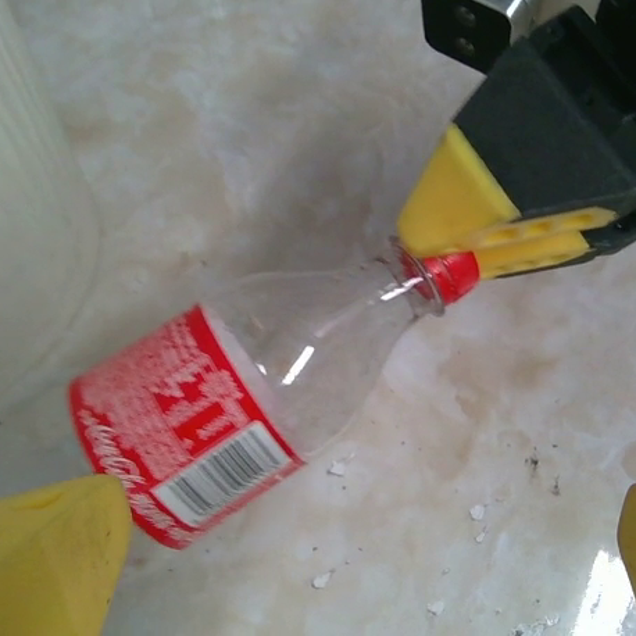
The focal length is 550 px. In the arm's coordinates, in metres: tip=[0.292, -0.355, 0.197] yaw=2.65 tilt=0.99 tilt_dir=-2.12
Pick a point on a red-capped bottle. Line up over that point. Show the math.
Red-capped bottle: at (208, 410)
Spot straight below the gripper: (335, 583)
Offset right in the picture ~ -0.041 m
Offset up in the picture ~ 0.035 m
Picture right, in the arm's axes = (cos(yaw), sin(yaw)) = (cos(2.65), sin(2.65)) = (-0.882, 0.472)
Picture up, in the arm's axes = (-sin(yaw), cos(yaw)) = (-0.472, -0.882)
Move = offset right * picture right + offset up * picture up = -0.041 * (-0.882, 0.472) + 0.035 * (-0.472, -0.882) = (0.020, -0.050) m
Goal = tip + move = (0.292, -0.355) + (0.020, -0.050) = (0.312, -0.405) m
Distance to move = sqrt(0.020**2 + (-0.050)**2) = 0.054 m
Lined up to begin with (within 0.02 m)? 0.054 >= 0.02, so no
